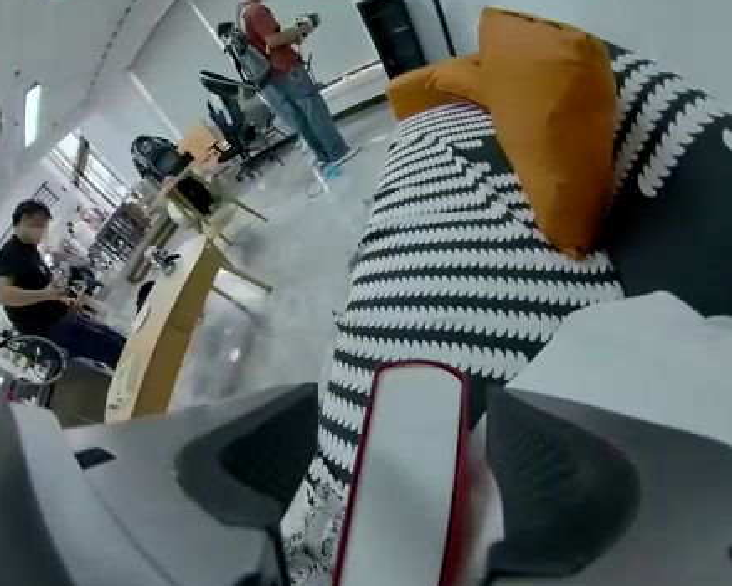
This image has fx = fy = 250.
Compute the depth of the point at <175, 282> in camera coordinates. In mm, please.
1050 mm
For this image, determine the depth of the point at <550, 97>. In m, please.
0.189 m
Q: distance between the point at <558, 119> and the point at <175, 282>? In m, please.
1.400 m
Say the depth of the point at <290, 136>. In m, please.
2.834 m
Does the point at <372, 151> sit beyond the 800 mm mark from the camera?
yes
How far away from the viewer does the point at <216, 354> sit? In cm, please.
141.0 cm
